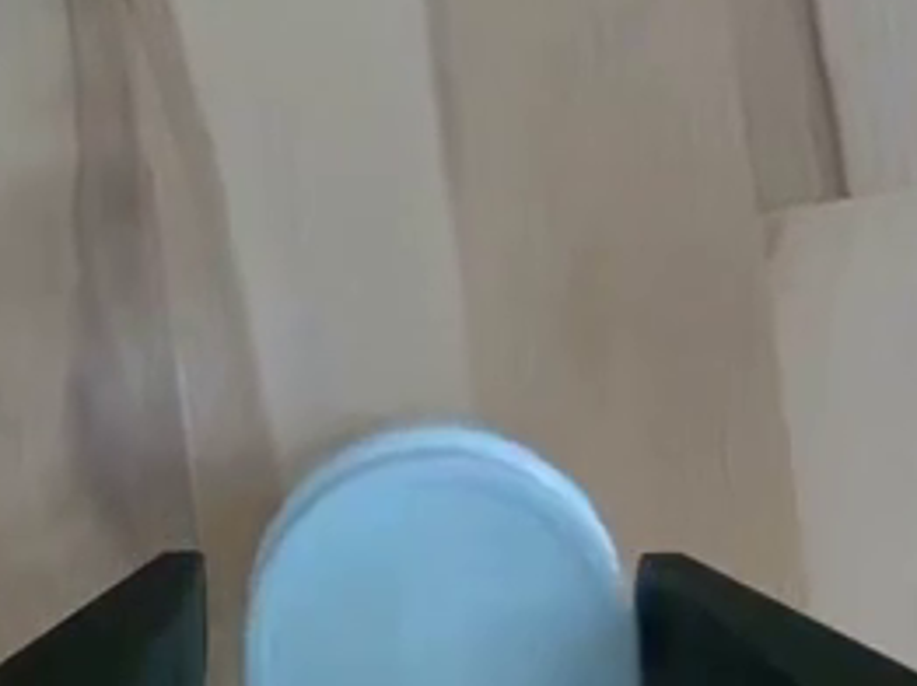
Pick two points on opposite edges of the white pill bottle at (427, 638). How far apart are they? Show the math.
Real size ≈ 3.5 cm
Endpoints: (246, 638), (635, 638)
Size in pixels = 635 - 246 = 389 px
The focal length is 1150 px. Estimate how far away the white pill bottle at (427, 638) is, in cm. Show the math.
Distance = focal length · real size / size in pixels = 1150 · 3.5 / 389 = 10.3 cm
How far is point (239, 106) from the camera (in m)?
0.17
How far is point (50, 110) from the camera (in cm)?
17.4
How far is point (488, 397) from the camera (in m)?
0.17
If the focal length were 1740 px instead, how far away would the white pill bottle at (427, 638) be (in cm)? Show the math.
Distance = focal length · real size / size in pixels = 1740 · 3.5 / 389 = 15.7 cm
